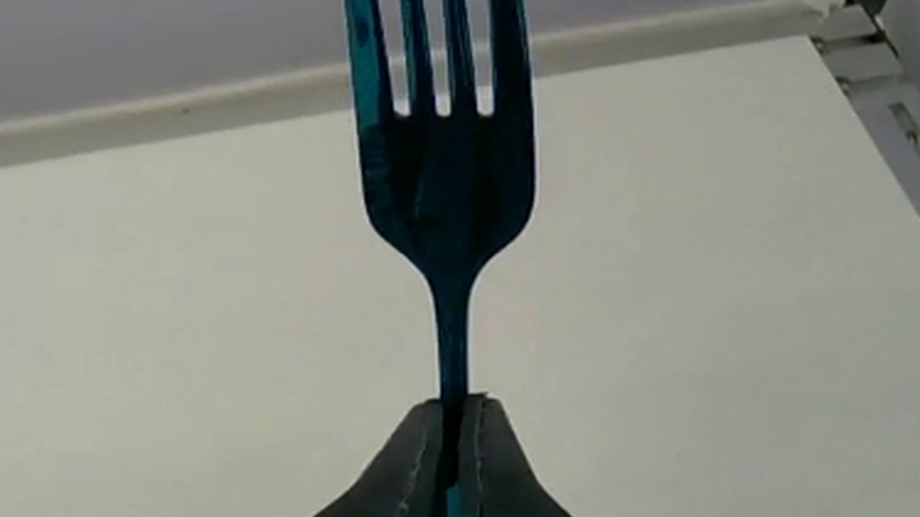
1. Within 2 inches, is the end effector aimed at the blue fork at 446,180? Reply YES or NO.
YES.
2. gripper pushed 1 inch where it points... still short of the blue fork at 446,180? Reply YES or NO.
NO.
